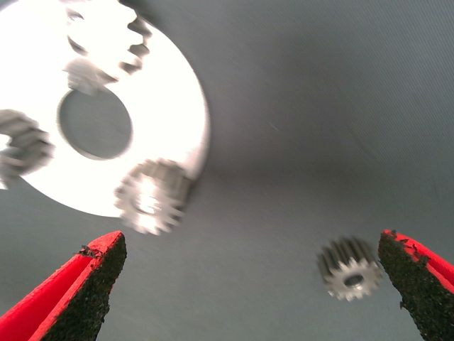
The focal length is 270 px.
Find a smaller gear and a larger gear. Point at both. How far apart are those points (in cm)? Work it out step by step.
Smaller gear: pixel (152, 195), depth ≈ 16.2 cm
Larger gear: pixel (27, 149), depth ≈ 16.8 cm
Difference in the image plane ≈ 8.5 cm
Depth difference = 16.8 − 16.2 = 0.6 cm
Distance = √(difference in the image plane² + depth difference²) = √(8.5² + 0.6²) = 8.5 cm
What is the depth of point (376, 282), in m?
0.211
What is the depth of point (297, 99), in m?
0.163
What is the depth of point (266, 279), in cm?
22.6
